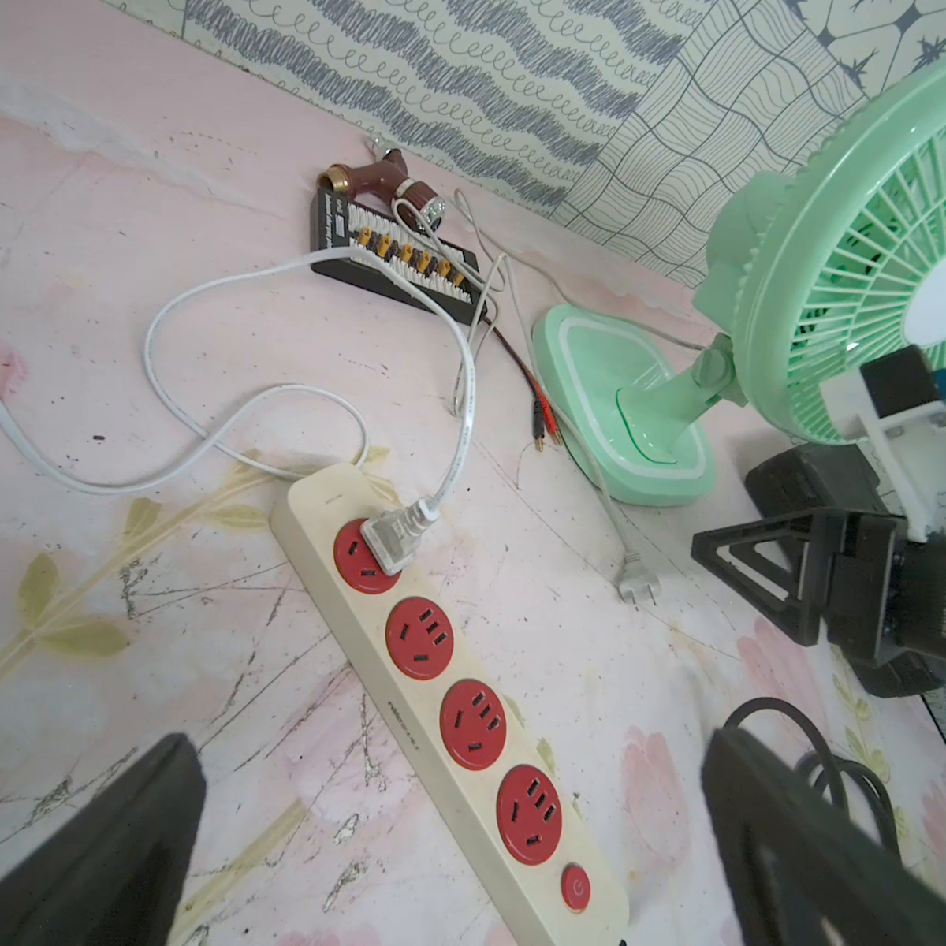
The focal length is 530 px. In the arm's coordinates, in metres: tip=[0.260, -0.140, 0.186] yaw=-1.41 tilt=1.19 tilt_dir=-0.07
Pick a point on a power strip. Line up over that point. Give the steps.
Power strip: at (546, 875)
Spot straight below the gripper: (243, 836)
Gap right in the image ≈ 0.130 m
Gap up in the image ≈ -0.011 m
Image right, in the arm's axes = (cos(yaw), sin(yaw)) = (cos(-1.41), sin(-1.41)) = (0.160, -0.987)
Image up, in the arm's axes = (-sin(yaw), cos(yaw)) = (0.987, 0.160)
Move = gap right × image right + gap up × image up = 0.130 × (0.160, -0.987) + (-0.011) × (0.987, 0.160) = (0.010, -0.130) m
Goal = tip + move = (0.260, -0.140) + (0.010, -0.130) = (0.270, -0.270) m
Distance to move = √(0.010² + (-0.130)²) = 0.130 m
Lined up before the move (within 0.02 m)? 0.130 ≥ 0.02, so no
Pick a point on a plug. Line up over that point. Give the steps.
Plug: at (394, 534)
Spot straight below the gripper: (243, 836)
Gap right in the image ≈ 0.031 m
Gap up in the image ≈ 0.108 m
Image right, in the arm's axes = (cos(yaw), sin(yaw)) = (cos(-1.41), sin(-1.41)) = (0.160, -0.987)
Image up, in the arm's axes = (-sin(yaw), cos(yaw)) = (0.987, 0.160)
Move = gap right × image right + gap up × image up = 0.031 × (0.160, -0.987) + 0.108 × (0.987, 0.160) = (0.112, -0.013) m
Goal = tip + move = (0.260, -0.140) + (0.112, -0.013) = (0.372, -0.153) m
Distance to move = √(0.112² + (-0.013)²) = 0.113 m
Lined up before the move (within 0.02 m)? 0.113 ≥ 0.02, so no
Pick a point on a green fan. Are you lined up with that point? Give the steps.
Green fan: at (925, 238)
Spot straight below the gripper: (243, 836)
Gap right in the image ≈ 0.232 m
Gap up in the image ≈ 0.234 m
Image right, in the arm's axes = (cos(yaw), sin(yaw)) = (cos(-1.41), sin(-1.41)) = (0.160, -0.987)
Image up, in the arm's axes = (-sin(yaw), cos(yaw)) = (0.987, 0.160)
Move = gap right × image right + gap up × image up = 0.232 × (0.160, -0.987) + 0.234 × (0.987, 0.160) = (0.268, -0.192) m
Goal = tip + move = (0.260, -0.140) + (0.268, -0.192) = (0.528, -0.332) m
Distance to move = √(0.268² + (-0.192)²) = 0.330 m
Lined up (within 0.02 m)? 0.330 ≥ 0.02, so no
